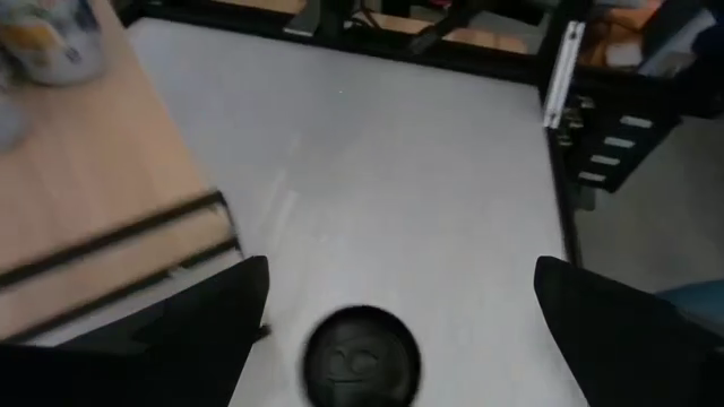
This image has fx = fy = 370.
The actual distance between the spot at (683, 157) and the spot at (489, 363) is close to 1.946 m.
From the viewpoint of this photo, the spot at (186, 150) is 0.255 m away.
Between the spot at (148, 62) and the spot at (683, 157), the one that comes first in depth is the spot at (148, 62).
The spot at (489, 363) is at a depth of 0.324 m.
